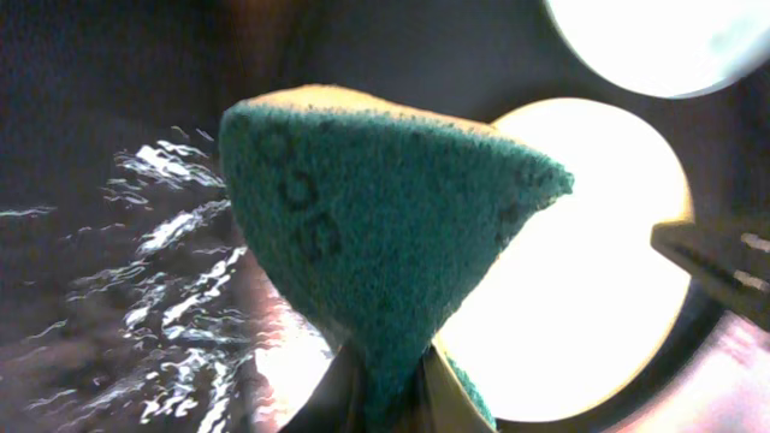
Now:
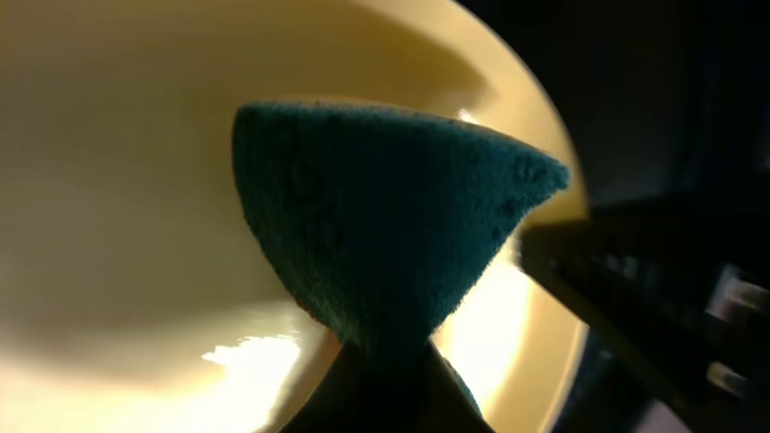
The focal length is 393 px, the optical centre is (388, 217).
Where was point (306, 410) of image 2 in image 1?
on the gripper
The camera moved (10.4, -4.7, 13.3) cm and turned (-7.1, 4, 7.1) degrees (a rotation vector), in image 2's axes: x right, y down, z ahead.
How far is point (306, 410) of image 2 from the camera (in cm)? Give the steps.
Same point in image 1: it moves with the camera, so can't triangulate
Depth by eye ≈ 6.0 cm
